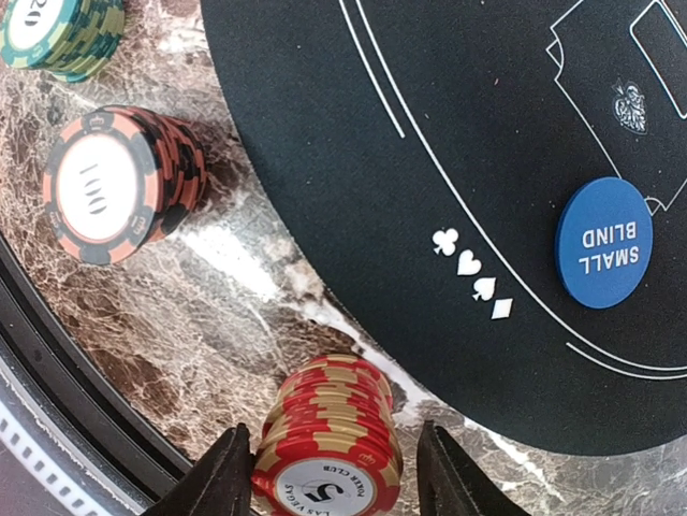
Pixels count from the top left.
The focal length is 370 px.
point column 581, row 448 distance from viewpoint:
13 cm
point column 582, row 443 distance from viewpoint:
13 cm
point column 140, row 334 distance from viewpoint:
13 cm
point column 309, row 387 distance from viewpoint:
11 cm
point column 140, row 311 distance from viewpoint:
12 cm
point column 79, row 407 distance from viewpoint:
14 cm
